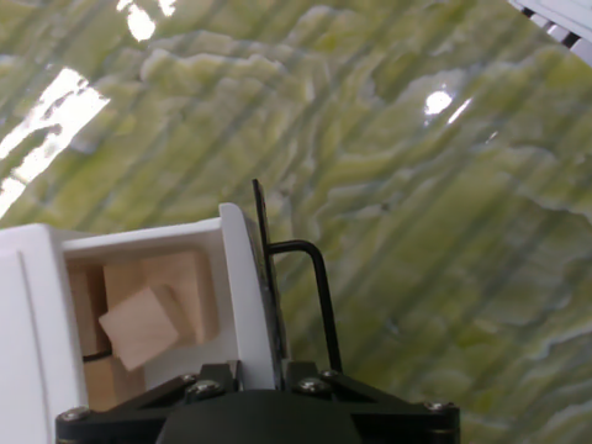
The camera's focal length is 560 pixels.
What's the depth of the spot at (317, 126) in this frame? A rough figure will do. about 452 mm
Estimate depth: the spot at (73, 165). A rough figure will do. about 458 mm
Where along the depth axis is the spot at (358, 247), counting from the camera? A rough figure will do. about 443 mm
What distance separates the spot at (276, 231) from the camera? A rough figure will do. about 446 mm
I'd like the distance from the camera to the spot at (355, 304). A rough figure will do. about 439 mm
